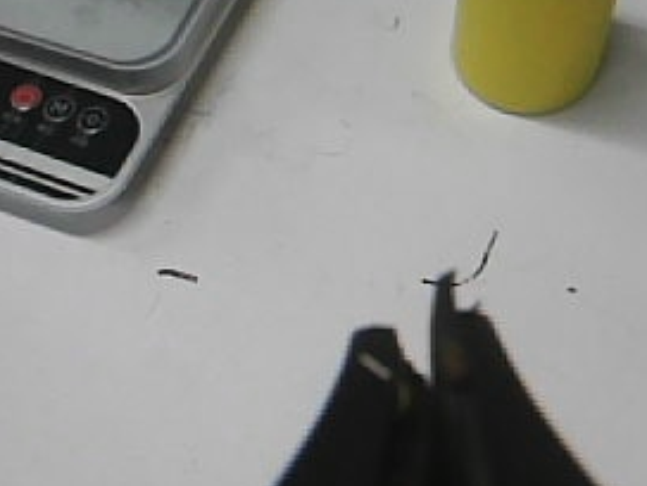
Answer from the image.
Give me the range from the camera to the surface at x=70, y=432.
0.421 m
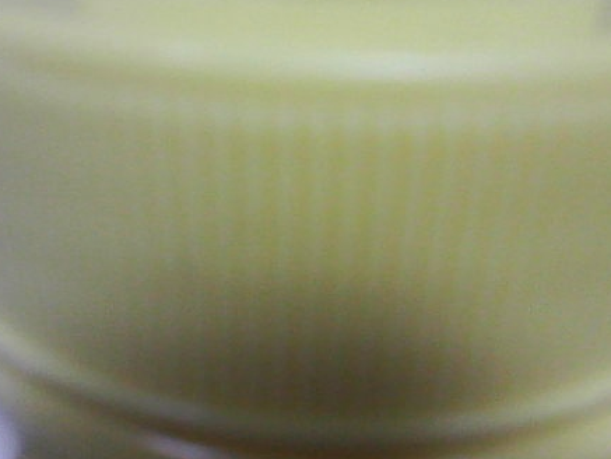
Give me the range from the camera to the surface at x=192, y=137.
0.120 m
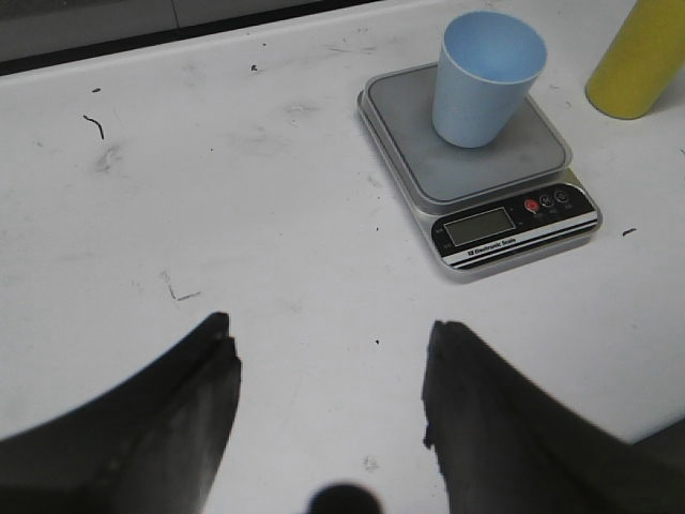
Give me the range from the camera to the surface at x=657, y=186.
0.474 m
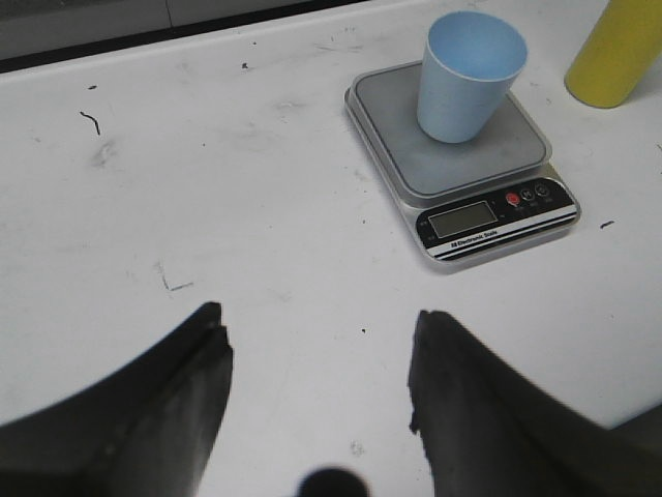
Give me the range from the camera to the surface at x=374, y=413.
0.350 m
